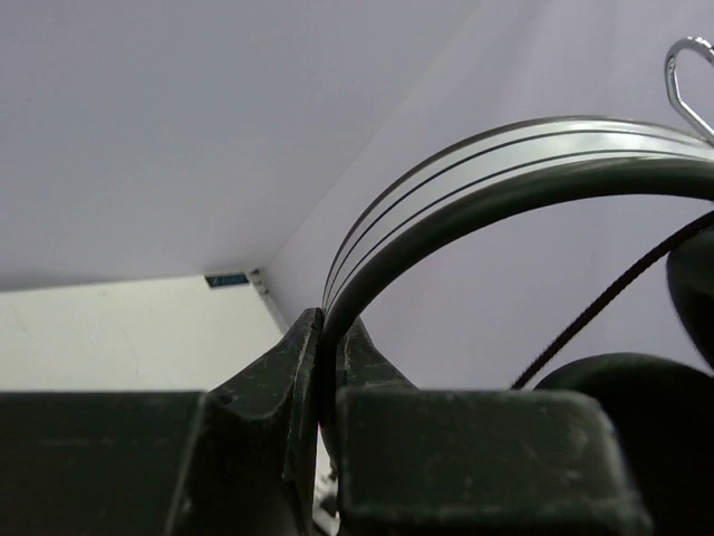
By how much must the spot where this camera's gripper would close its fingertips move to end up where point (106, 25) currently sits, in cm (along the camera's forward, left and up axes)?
(29.3, 24.2, 26.9)

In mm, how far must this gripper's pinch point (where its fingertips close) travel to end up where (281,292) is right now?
904

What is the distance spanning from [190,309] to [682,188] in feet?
2.758

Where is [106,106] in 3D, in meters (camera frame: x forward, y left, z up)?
(0.511, 0.285, 0.195)

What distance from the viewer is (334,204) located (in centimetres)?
92.7

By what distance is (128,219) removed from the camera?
67.8 cm

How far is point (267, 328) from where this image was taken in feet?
3.065

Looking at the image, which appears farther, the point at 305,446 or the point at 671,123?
the point at 671,123

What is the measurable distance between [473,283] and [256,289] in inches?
18.98

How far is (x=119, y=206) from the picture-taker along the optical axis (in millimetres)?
646

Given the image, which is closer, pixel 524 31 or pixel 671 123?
pixel 671 123

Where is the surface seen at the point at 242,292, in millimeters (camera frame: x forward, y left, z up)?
(956, 231, -43)

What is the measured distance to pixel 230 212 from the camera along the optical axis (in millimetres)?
808

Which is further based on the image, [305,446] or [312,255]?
[312,255]

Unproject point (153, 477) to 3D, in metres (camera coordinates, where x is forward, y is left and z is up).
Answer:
(0.031, 0.014, -0.015)

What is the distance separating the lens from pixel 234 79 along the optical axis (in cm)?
58.2

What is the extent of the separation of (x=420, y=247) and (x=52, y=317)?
738 millimetres

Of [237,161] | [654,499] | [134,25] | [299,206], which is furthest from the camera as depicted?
[299,206]

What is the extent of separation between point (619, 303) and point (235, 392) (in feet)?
2.269

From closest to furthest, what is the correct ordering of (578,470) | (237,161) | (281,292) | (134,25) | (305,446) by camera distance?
1. (578,470)
2. (305,446)
3. (134,25)
4. (237,161)
5. (281,292)

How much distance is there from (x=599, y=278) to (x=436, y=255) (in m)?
0.269

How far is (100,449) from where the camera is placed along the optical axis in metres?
0.032

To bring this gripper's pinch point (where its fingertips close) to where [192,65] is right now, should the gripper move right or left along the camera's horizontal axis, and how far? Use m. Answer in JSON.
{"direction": "left", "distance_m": 0.185}

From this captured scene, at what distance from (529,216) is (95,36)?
24.76 inches

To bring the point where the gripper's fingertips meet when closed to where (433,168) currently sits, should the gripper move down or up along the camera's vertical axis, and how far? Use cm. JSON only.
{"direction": "up", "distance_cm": 4.3}

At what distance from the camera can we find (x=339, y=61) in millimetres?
657

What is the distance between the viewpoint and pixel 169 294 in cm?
82.9
